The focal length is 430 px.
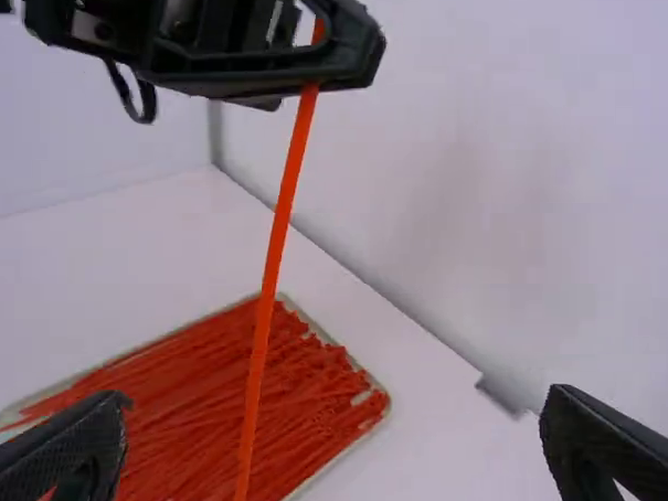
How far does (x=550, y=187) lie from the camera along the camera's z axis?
1.525 feet

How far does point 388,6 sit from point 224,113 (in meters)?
0.466

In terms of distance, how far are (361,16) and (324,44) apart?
13 millimetres

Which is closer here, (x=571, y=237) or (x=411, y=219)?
(x=571, y=237)

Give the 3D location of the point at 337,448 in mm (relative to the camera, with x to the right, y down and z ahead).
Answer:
(4, 212, 461)

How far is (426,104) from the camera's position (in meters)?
0.547

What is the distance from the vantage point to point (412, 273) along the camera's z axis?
25.73 inches

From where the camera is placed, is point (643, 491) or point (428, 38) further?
point (428, 38)

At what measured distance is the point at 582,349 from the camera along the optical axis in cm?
49.3

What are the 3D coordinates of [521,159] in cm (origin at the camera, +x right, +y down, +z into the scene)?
(20.9, -10.1, 48.0)

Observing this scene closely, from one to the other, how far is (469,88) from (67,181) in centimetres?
69.3

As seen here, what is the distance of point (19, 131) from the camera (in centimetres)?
68.2

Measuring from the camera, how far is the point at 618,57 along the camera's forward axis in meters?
0.387

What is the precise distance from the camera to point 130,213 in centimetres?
77.8

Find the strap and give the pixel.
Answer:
(275, 270)

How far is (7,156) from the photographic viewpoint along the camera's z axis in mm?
686

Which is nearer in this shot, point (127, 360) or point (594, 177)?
point (594, 177)

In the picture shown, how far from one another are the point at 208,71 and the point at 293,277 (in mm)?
566
